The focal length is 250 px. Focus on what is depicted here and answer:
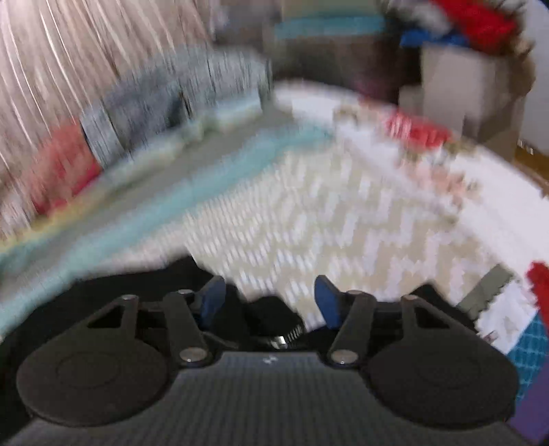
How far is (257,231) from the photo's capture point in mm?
262

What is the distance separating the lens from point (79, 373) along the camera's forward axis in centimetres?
3.9

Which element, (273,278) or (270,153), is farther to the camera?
(270,153)

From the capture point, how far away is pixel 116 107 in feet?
1.89

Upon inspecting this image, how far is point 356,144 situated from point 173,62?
0.66 metres

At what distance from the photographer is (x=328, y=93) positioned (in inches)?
18.87

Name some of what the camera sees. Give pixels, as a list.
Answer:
- black pants (113,292)

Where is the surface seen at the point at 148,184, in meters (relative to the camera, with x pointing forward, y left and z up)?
(0.448, 0.231, 0.069)

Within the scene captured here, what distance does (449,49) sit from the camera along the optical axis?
0.23 metres

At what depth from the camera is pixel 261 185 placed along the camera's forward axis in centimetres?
31.5

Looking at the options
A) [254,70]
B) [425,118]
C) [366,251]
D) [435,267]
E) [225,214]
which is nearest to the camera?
[435,267]

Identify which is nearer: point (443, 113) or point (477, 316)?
point (477, 316)

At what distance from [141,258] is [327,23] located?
550mm

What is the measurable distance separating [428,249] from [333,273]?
0.279 ft

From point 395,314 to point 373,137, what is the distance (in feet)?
0.99

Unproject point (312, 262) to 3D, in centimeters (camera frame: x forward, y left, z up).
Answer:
(21.4, -3.6, -3.6)

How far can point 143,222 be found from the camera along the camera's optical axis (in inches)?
14.22

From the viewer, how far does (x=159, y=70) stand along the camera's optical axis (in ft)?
2.07
